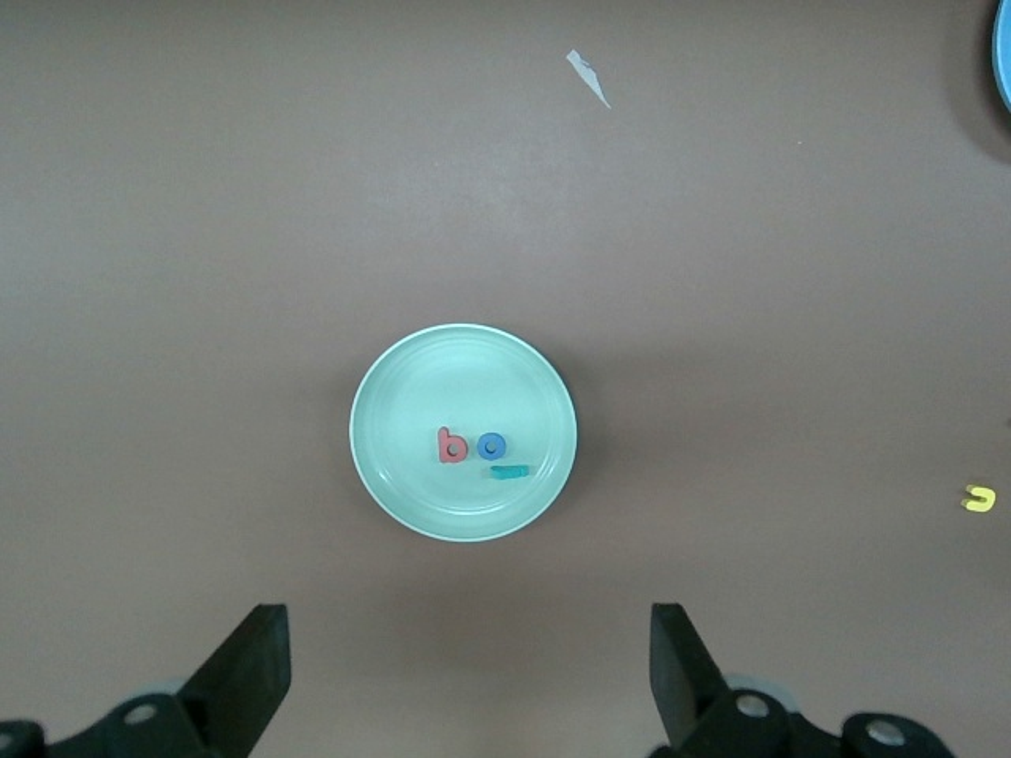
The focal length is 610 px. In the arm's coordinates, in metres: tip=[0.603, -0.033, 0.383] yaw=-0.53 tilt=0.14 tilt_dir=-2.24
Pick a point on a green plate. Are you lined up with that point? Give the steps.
Green plate: pixel (462, 482)
Going straight down, the gripper lands at: (507, 358)
Gap right in the image ≈ -0.043 m
Gap up in the image ≈ -0.116 m
Image right, in the arm's axes = (cos(yaw), sin(yaw)) = (cos(-0.53), sin(-0.53)) = (0.863, -0.506)
Image up, in the arm's axes = (-sin(yaw), cos(yaw)) = (0.506, 0.863)
Move = gap right · image right + gap up · image up = -0.043 · (0.863, -0.506) + (-0.116) · (0.506, 0.863) = (-0.096, -0.078) m
New position = tip + move = (0.603, -0.033) + (-0.096, -0.078) = (0.507, -0.111) m
Distance to move = √((-0.096)² + (-0.078)²) = 0.124 m
Lined up (within 0.02 m)? 0.124 ≥ 0.02, so no
